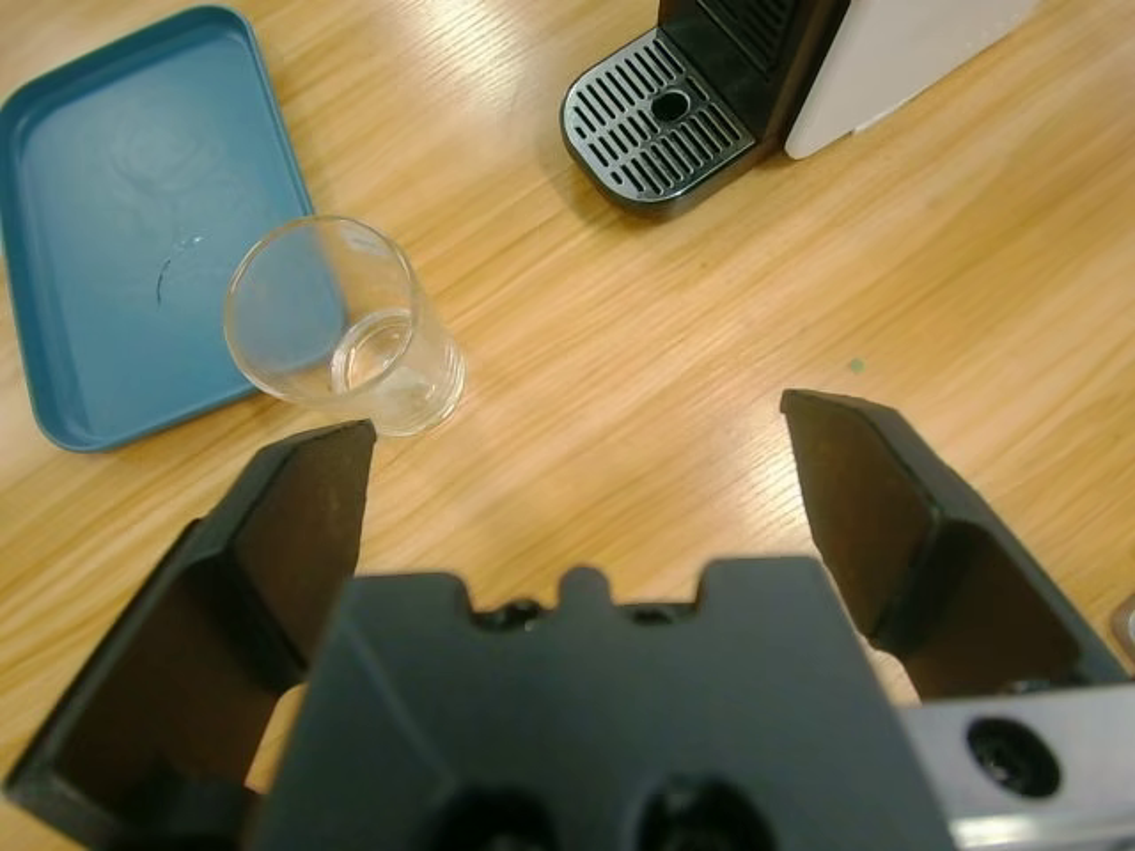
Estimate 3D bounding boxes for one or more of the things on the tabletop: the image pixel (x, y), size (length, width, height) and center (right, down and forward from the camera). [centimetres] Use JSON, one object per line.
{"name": "clear glass cup", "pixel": [323, 312], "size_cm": [8.1, 7.7, 8.0], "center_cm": [-8.7, -4.2, 24.0]}

